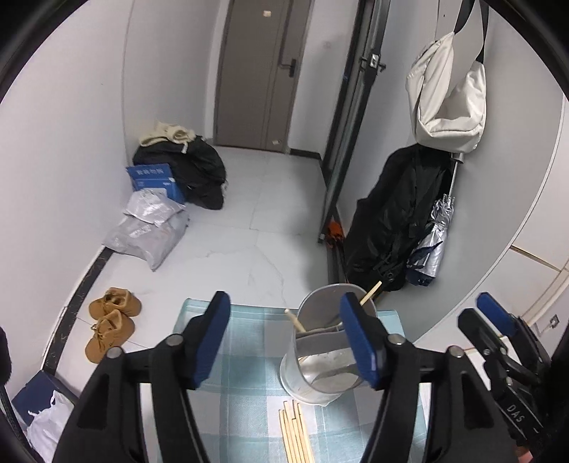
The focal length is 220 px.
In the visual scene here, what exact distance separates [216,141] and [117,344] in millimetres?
2307

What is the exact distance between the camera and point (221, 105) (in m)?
1.985

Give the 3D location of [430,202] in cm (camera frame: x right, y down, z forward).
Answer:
(33.0, -9.2, 41.2)

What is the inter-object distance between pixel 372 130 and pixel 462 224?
28.34 inches

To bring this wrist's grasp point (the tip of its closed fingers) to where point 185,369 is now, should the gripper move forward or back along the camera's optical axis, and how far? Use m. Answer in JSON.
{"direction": "back", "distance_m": 0.069}

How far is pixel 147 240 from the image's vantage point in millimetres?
877

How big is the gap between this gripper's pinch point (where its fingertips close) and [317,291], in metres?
0.116

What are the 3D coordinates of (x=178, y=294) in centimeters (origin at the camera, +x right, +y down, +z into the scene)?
(-45.5, 21.9, 84.8)

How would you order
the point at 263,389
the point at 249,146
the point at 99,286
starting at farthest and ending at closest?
1. the point at 249,146
2. the point at 99,286
3. the point at 263,389

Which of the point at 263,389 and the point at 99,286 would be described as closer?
the point at 263,389

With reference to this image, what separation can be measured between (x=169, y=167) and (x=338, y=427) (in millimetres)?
1217

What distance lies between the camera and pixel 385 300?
2.242 feet

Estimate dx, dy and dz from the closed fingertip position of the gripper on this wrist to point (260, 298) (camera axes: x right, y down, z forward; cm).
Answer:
(-10.1, 20.3, 78.7)

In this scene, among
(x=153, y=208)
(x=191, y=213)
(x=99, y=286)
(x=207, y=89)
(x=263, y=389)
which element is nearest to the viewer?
(x=263, y=389)

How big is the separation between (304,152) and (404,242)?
2.112 meters

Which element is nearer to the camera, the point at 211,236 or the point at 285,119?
the point at 211,236

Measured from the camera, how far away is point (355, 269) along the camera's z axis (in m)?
0.599

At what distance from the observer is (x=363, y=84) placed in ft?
2.181

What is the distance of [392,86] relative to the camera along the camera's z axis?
26.56 inches

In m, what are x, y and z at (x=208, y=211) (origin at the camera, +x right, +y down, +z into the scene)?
(-0.478, -0.196, 1.316)

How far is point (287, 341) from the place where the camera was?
14.28 inches

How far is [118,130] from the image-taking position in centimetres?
77.3

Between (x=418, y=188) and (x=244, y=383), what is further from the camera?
(x=418, y=188)

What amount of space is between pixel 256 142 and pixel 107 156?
1.788m

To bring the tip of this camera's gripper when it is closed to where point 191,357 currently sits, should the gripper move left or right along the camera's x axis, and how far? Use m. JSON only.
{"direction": "left", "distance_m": 0.033}

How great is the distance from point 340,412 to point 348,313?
0.297 meters

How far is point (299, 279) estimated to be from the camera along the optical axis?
1029mm
